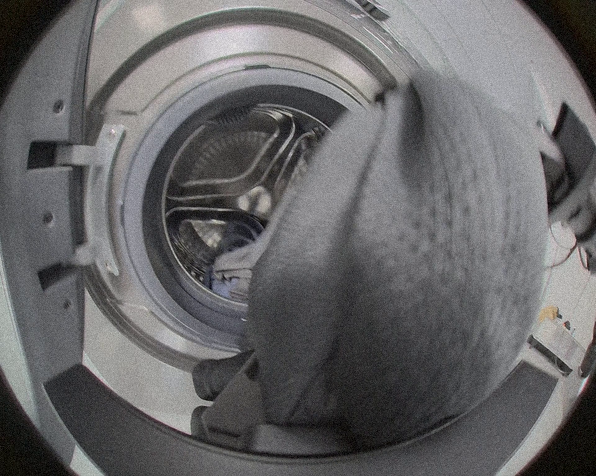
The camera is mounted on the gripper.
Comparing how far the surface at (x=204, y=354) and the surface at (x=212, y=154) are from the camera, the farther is the surface at (x=212, y=154).
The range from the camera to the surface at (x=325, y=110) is 147mm.
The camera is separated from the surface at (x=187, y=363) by 152mm.
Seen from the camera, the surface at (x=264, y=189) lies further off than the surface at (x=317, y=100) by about 273mm.
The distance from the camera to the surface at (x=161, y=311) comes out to 126mm.
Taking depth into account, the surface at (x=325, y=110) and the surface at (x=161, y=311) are 276mm apart.
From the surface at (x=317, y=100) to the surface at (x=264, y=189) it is 293mm.
